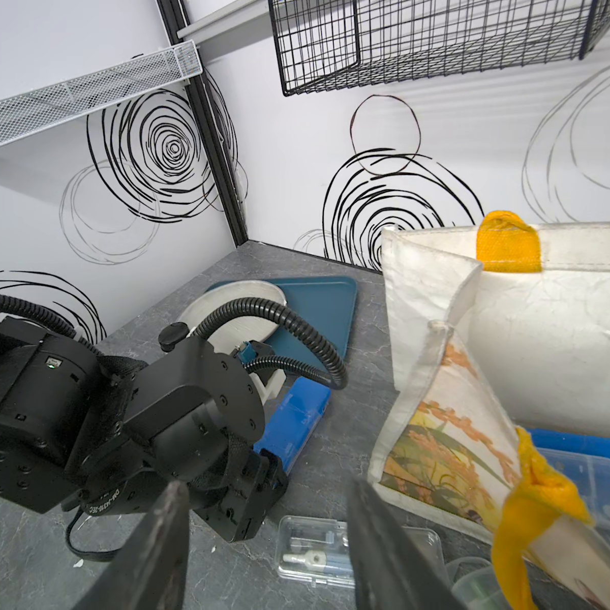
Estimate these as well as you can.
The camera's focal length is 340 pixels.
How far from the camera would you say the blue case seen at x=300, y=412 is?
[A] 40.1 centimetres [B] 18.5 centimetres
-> [A]
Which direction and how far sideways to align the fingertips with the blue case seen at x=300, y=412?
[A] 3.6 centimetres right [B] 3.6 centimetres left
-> [A]
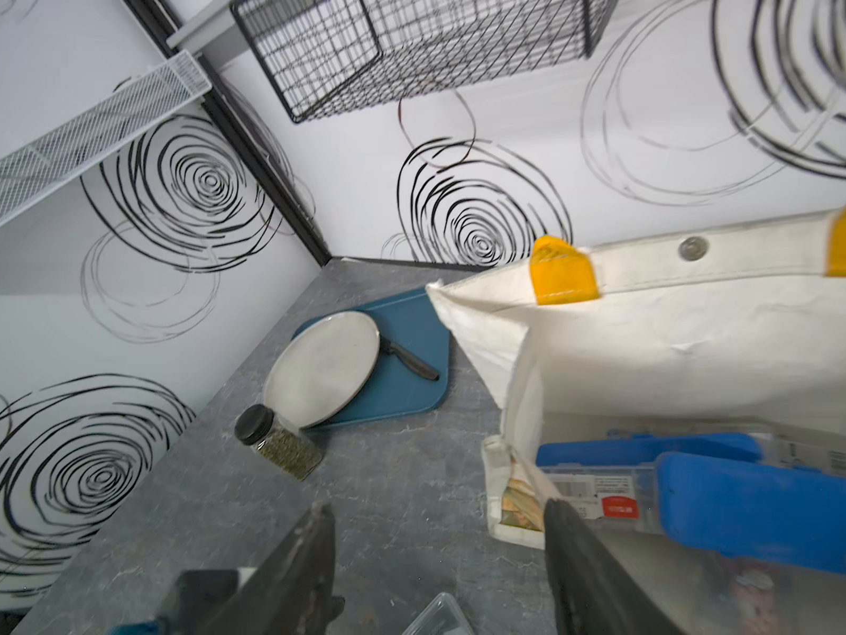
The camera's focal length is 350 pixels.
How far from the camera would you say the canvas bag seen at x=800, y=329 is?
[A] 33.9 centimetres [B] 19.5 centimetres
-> [B]
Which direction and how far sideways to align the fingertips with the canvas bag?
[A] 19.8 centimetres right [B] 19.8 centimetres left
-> [A]
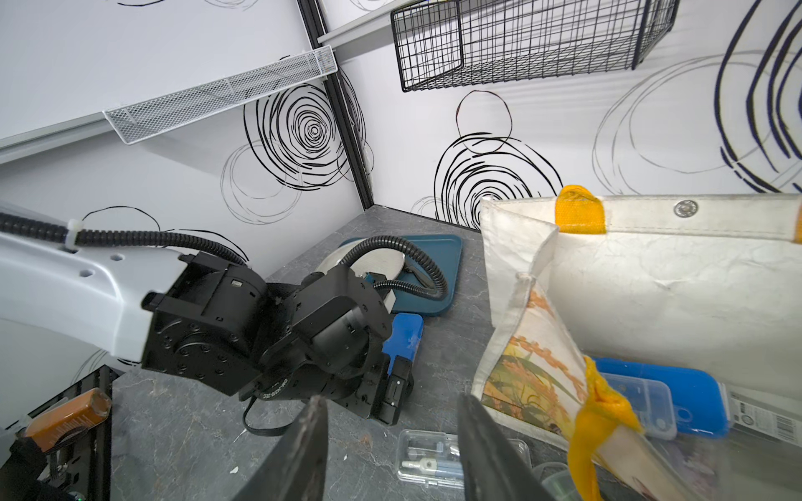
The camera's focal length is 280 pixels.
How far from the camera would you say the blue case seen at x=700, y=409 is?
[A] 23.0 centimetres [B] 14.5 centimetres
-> [A]
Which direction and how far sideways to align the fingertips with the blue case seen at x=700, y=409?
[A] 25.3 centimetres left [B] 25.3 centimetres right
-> [B]
